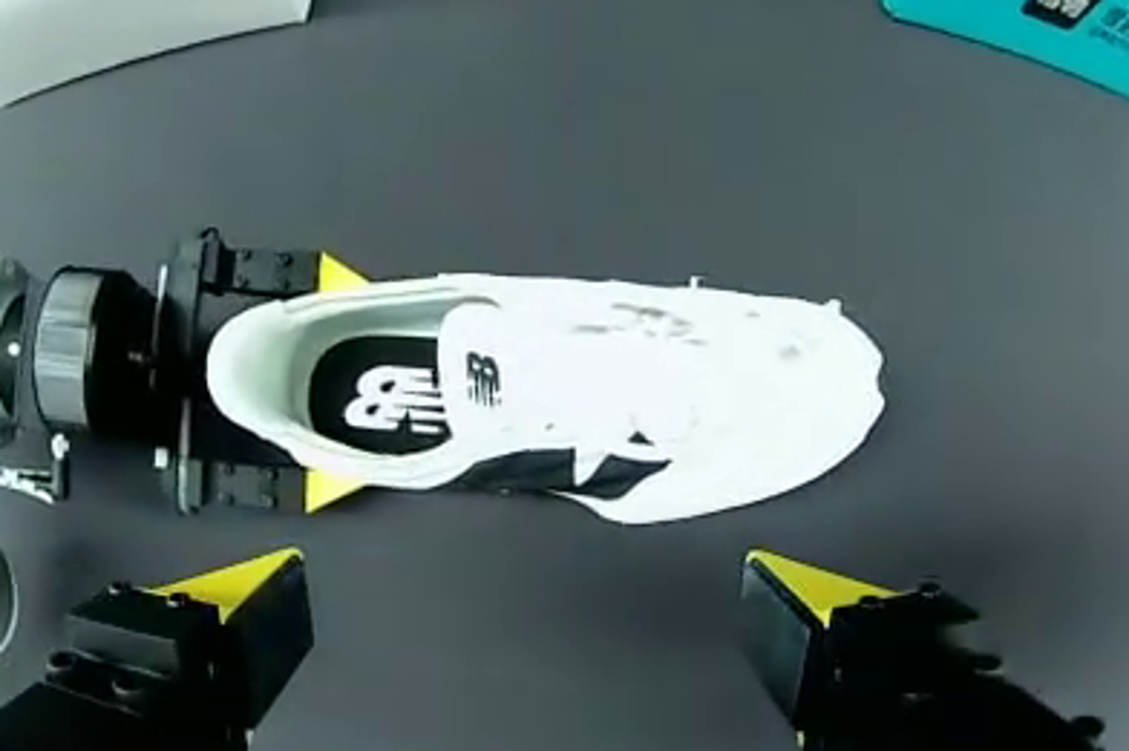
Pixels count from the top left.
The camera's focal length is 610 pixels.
In reality, the shoe is 83 mm wide.
As for the insole and the shoe, the farther away is the insole.
